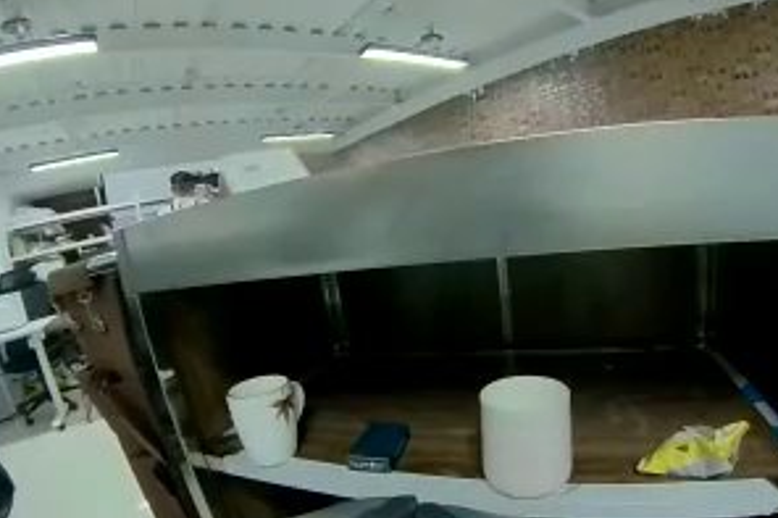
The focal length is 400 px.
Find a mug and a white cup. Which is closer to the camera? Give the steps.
Mug: at (269, 414), depth ~ 44.6 cm
White cup: at (526, 437), depth ~ 33.4 cm
Comparison: 33.4 < 44.6
Closer: white cup
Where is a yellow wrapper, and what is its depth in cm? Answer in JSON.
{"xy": [700, 453], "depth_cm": 30.7}
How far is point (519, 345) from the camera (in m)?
0.74
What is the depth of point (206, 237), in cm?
34.3
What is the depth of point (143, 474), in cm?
61.7
